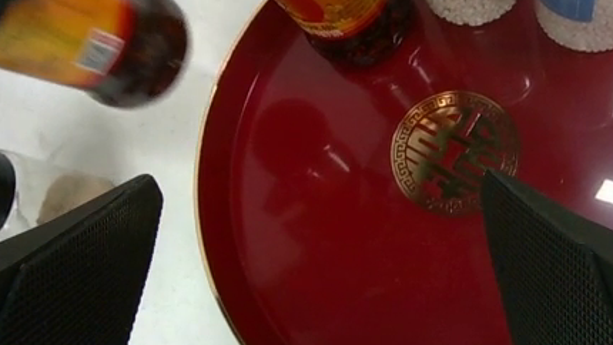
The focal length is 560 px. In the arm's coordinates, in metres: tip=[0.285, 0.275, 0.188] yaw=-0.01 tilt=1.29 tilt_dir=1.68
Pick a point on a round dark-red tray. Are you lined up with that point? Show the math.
Round dark-red tray: at (351, 314)
Going straight down, the gripper lands at: (450, 260)
Offset right in the image ≈ -0.056 m
Offset up in the image ≈ -0.025 m
Image right, in the arm's axes = (cos(yaw), sin(yaw)) = (cos(-0.01), sin(-0.01)) = (1.000, -0.010)
Image up, in the arm's axes = (-sin(yaw), cos(yaw)) = (0.010, 1.000)
Move = offset right × image right + offset up × image up = -0.056 × (1.000, -0.010) + (-0.025) × (0.010, 1.000) = (-0.056, -0.024) m
New position = tip + move = (0.285, 0.275) + (-0.056, -0.024) = (0.229, 0.251) m
Length of the move = √((-0.056)² + (-0.024)²) = 0.061 m
Lined up (within 0.02 m)? 0.061 ≥ 0.02, so no
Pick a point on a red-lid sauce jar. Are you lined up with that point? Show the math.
Red-lid sauce jar: at (64, 27)
Going straight down, the gripper lands at: (450, 260)
Offset right in the image ≈ -0.111 m
Offset up in the image ≈ 0.077 m
Image right, in the arm's axes = (cos(yaw), sin(yaw)) = (cos(-0.01), sin(-0.01)) = (1.000, -0.010)
Image up, in the arm's axes = (-sin(yaw), cos(yaw)) = (0.010, 1.000)
Move = offset right × image right + offset up × image up = -0.111 × (1.000, -0.010) + 0.077 × (0.010, 1.000) = (-0.110, 0.078) m
New position = tip + move = (0.285, 0.275) + (-0.110, 0.078) = (0.175, 0.353) m
Length of the move = √((-0.110)² + 0.078²) = 0.135 m
Lined up (within 0.02 m)? 0.135 ≥ 0.02, so no
